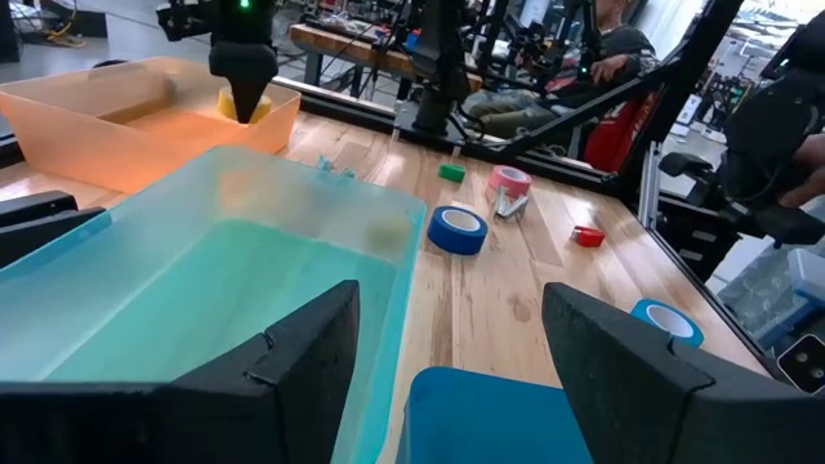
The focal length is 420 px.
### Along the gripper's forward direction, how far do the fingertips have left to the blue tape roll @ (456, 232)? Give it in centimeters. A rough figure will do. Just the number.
29

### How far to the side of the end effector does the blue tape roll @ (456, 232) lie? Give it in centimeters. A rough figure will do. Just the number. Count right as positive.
3

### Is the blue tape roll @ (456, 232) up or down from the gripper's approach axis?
down

